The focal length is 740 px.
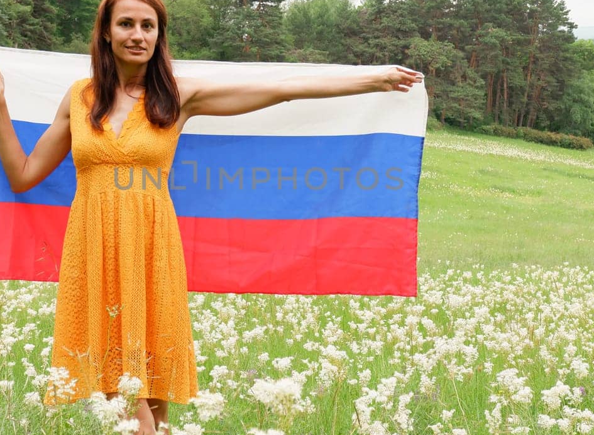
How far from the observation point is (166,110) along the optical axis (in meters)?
3.84

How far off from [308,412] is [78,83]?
233 centimetres

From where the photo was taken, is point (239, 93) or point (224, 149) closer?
point (239, 93)

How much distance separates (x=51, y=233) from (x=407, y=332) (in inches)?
136

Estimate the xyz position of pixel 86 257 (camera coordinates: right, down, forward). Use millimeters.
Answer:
(-1073, 203, 3744)

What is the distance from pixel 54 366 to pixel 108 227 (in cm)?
71

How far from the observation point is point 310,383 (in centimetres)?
578

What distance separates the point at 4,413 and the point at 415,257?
10.6ft

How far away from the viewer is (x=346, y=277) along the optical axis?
5.88 m

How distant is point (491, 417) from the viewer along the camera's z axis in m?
4.20

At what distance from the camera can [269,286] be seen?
5.90 meters

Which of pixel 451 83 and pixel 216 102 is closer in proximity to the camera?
pixel 216 102

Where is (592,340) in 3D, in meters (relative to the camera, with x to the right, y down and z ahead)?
(2.85, 1.18, 7.42)

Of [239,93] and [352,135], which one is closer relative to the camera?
[239,93]

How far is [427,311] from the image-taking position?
8789 millimetres

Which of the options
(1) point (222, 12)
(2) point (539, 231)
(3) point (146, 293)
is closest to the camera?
(3) point (146, 293)

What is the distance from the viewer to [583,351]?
270 inches

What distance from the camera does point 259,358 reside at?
5850mm

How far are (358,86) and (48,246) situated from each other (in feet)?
8.85

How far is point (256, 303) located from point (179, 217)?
300 cm

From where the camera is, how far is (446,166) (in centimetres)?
3571

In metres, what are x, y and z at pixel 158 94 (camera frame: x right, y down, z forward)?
(-0.74, -0.65, 3.88)

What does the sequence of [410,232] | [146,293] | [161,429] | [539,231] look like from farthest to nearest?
[539,231] > [410,232] > [146,293] > [161,429]
